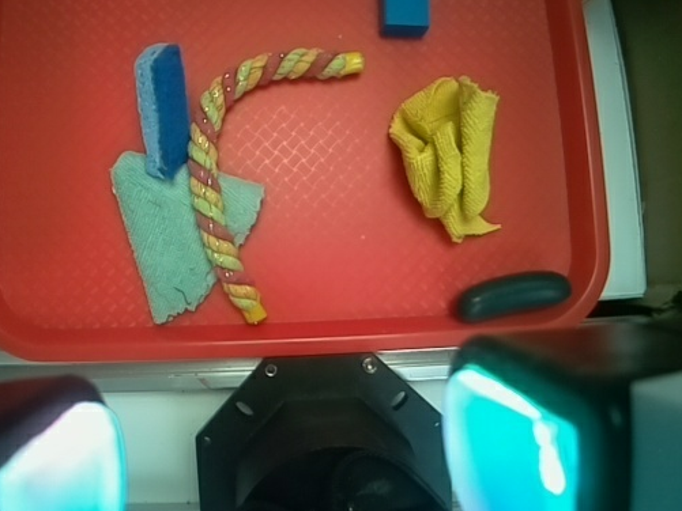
The camera sees the pale teal cloth at (168, 246) at a depth of 26.4cm.
distance from the sponge at (162, 105) to the pale teal cloth at (168, 246) is roughly 8.3cm
The distance between the lens and the sponge at (162, 105) is 24.0cm.
Judging by eye, the dark teal pebble at (512, 295) is 28.6cm from the camera.
In this image, the depth of the yellow cloth at (447, 158) is roughly 25.0cm.
The z-distance from the camera to the tray at (283, 333) is 27.1cm.
In this image, the depth of the point at (515, 120) is roughly 30.8cm.
The camera depth at the point at (550, 252) is 31.0cm.
